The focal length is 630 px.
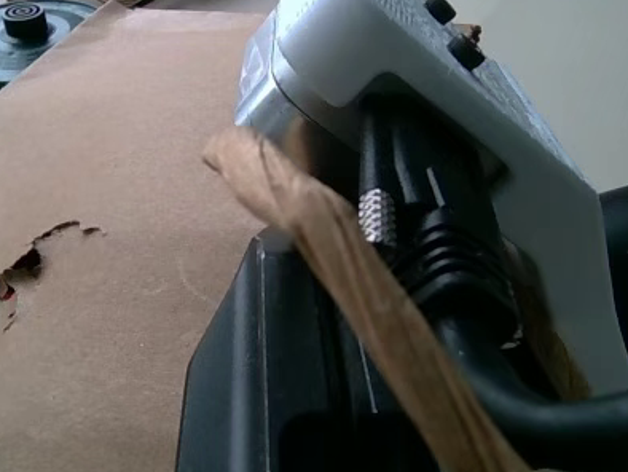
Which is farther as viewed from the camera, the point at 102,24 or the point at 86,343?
the point at 102,24

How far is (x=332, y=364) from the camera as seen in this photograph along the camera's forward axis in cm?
6.6

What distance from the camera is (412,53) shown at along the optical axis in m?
0.081

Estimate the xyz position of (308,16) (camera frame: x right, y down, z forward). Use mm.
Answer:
(-1, -29, 81)

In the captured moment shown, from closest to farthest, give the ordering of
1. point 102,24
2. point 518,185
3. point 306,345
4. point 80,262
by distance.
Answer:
point 306,345
point 518,185
point 80,262
point 102,24

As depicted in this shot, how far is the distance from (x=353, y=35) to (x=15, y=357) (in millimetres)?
87

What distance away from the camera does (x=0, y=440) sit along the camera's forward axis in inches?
4.10

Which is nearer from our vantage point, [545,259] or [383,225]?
[383,225]

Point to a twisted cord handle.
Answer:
[384,332]

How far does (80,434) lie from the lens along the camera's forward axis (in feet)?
0.340

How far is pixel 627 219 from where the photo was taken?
0.468 feet

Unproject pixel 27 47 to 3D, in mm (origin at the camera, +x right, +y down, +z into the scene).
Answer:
(-184, -122, 385)

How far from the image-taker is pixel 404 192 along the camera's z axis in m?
0.072

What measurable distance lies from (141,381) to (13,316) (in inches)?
1.41

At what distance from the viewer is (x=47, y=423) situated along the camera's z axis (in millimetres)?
106

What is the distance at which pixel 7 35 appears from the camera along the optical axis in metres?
0.391

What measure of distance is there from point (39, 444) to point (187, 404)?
0.174 ft

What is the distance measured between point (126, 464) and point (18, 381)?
0.096ft
